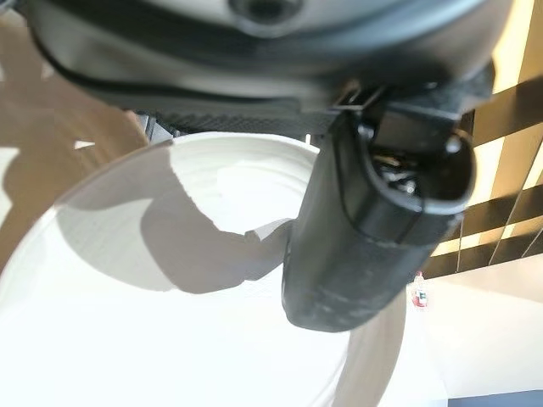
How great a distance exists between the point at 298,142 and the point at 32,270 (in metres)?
0.118

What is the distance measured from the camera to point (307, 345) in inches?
5.22

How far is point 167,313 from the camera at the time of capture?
0.406 ft

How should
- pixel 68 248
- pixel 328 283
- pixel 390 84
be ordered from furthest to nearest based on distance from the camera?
pixel 68 248 → pixel 328 283 → pixel 390 84

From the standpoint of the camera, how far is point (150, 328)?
121mm

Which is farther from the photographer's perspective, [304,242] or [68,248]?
[68,248]

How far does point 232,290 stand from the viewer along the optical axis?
129 mm

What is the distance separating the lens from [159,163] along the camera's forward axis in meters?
0.109

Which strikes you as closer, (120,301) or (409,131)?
(409,131)

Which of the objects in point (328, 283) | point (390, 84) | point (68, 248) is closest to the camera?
point (390, 84)

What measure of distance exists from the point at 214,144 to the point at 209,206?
0.030 metres

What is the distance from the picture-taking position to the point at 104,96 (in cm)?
6.1

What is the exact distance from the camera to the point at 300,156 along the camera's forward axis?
112mm

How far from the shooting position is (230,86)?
5.2 centimetres

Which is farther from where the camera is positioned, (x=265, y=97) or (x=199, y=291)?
(x=199, y=291)

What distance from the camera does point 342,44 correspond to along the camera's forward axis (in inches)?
1.78

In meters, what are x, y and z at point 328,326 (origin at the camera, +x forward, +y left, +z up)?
(0.090, -0.016, -0.039)

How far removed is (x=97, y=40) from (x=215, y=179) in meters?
0.072

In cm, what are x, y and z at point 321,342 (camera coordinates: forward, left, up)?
(13.4, -2.1, -6.7)

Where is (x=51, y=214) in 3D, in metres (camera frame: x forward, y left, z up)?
(0.102, 0.090, 0.000)

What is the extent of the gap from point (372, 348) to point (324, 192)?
10.8cm

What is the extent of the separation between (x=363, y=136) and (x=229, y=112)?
0.032 metres
